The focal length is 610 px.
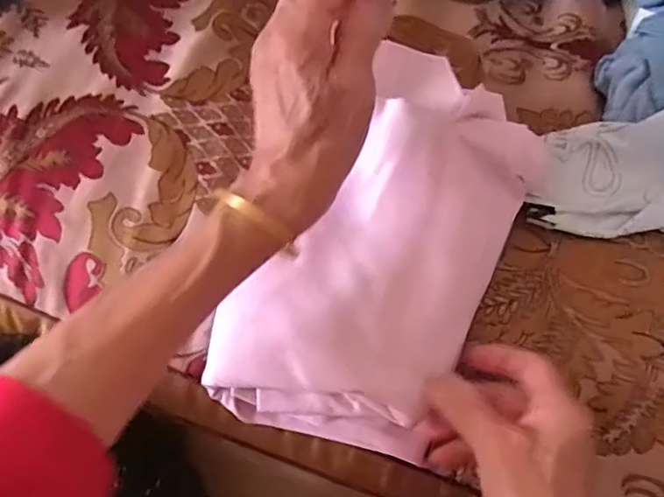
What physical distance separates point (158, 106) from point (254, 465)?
0.48 m

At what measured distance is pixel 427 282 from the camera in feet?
1.17

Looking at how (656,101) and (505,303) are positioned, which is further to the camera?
(656,101)

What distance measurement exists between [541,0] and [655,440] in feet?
1.15

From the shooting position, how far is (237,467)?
73.6 centimetres

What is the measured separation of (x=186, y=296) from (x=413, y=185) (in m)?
0.16

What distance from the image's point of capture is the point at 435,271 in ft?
1.17

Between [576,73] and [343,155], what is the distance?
260 millimetres

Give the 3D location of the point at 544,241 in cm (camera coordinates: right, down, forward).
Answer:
(13.8, -0.4, 39.6)

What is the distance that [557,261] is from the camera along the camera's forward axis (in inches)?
15.51

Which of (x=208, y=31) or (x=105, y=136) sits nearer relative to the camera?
(x=105, y=136)

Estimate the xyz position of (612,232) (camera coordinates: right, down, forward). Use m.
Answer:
(0.180, -0.010, 0.392)

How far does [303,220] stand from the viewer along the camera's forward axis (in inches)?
11.75

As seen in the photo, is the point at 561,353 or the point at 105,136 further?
the point at 105,136

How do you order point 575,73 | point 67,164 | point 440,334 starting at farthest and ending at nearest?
point 575,73, point 67,164, point 440,334

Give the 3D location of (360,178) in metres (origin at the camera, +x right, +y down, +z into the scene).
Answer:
(0.018, -0.045, 0.387)

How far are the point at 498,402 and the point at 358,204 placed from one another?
0.467 ft

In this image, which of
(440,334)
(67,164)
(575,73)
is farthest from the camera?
(575,73)

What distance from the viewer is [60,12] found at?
0.47 meters

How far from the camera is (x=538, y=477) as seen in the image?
284 mm

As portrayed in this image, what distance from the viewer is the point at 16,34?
460 millimetres

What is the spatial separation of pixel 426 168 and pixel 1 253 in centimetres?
28.7

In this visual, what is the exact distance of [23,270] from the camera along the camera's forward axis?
0.41 metres
